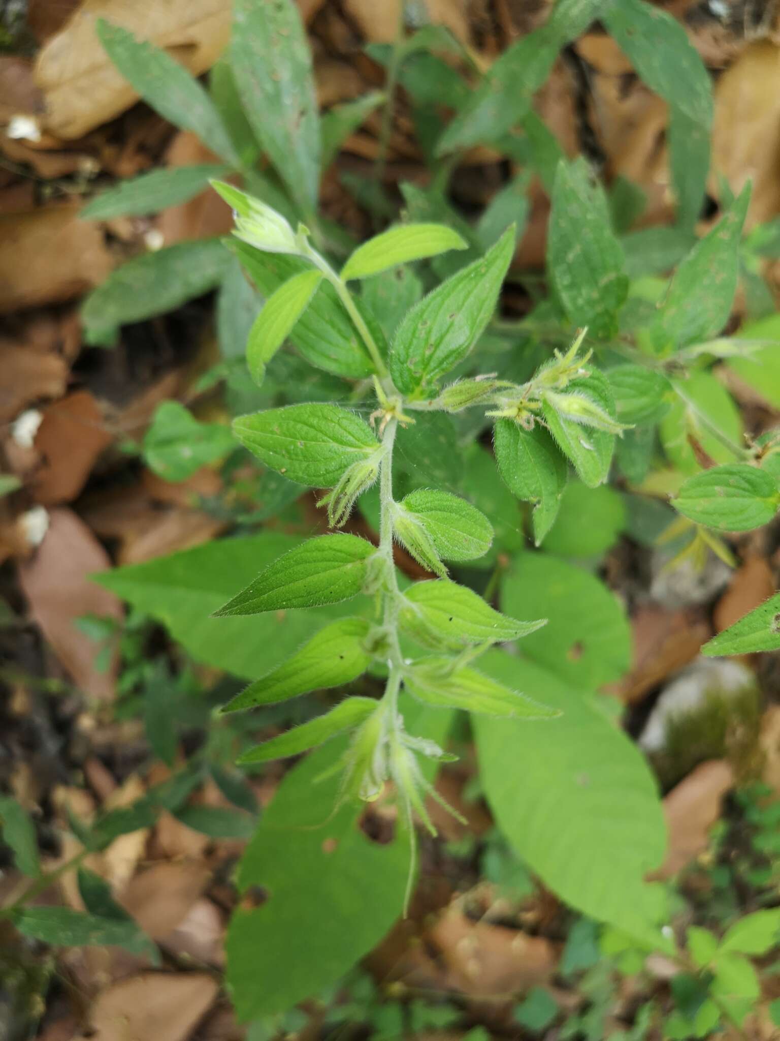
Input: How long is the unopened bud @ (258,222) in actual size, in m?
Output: Around 0.022m, longest side.
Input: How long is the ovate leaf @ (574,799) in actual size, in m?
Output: Around 0.093m, longest side.
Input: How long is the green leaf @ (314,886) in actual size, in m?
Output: Around 0.103m, longest side.
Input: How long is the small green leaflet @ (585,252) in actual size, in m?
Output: Around 0.041m, longest side.
